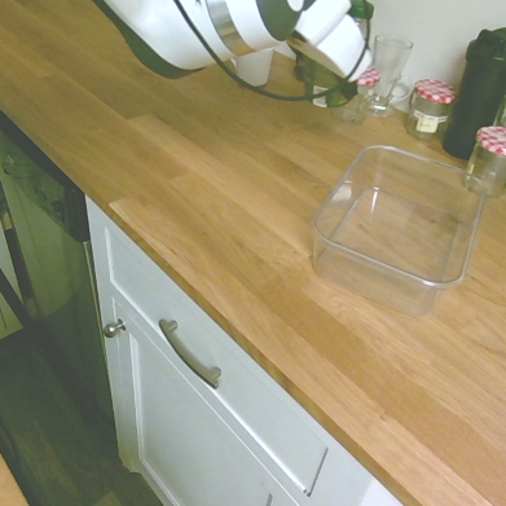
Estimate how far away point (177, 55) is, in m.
0.494
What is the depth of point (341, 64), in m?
0.571
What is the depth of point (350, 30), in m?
0.555
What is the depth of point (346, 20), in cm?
55.3
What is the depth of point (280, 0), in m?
0.444
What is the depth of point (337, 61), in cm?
56.7
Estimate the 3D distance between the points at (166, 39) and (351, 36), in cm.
20.6
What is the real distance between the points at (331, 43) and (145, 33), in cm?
20.2
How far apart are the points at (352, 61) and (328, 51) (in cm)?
3.7
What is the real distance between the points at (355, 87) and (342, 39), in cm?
14.9
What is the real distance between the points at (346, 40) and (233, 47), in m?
0.147
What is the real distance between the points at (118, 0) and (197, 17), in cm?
7.0
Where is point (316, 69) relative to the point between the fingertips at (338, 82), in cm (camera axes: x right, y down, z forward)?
-3.1, -2.1, 0.9
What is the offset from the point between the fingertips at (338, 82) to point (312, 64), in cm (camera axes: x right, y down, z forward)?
-3.8, -2.6, -0.3
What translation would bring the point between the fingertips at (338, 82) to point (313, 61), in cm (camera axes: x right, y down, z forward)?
-3.6, -2.9, -0.4
